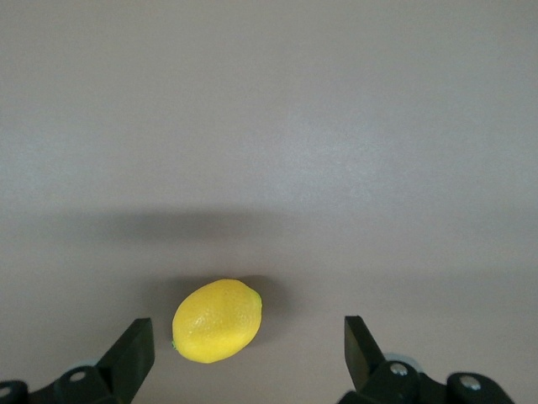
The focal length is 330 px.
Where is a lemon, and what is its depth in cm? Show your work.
Location: (215, 323)
Endpoints: (176, 348), (257, 294)
Apparent size = sqrt((257 - 176)^2 + (348 - 294)^2) = 97 px
Physical size: about 8.2 cm
Distance from the camera = focal length * physical size / apparent size = 330 * 8.2 / 97 = 27.9 cm
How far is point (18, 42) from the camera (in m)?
0.313
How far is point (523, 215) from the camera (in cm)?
31.9
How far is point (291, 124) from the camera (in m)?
0.316
